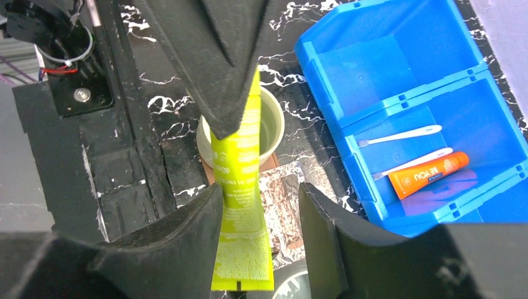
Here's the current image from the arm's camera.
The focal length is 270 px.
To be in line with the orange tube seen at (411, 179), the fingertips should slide 25.2 cm to the right.
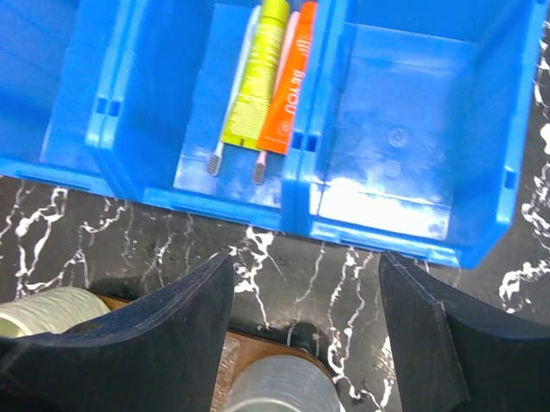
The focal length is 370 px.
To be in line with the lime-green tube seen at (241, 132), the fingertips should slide 5.9 cm to the left.
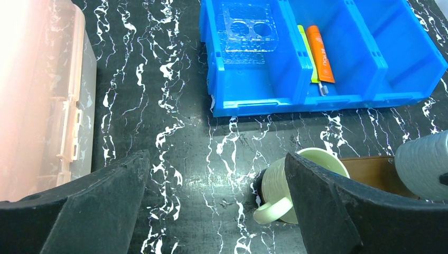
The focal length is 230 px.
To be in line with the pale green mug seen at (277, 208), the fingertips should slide 7.4 cm to the right.
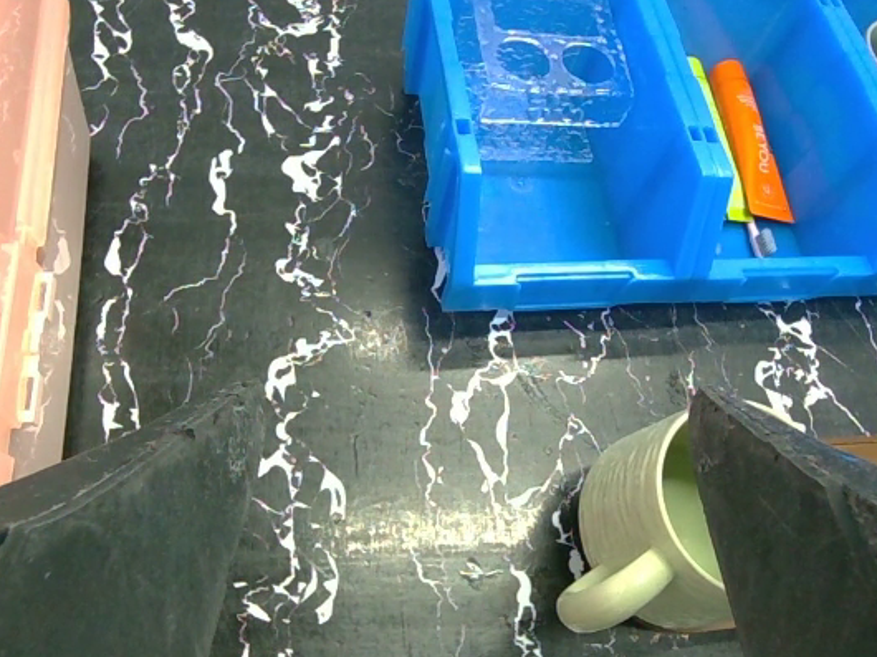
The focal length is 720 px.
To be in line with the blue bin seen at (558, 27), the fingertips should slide 5.2 cm to the right.
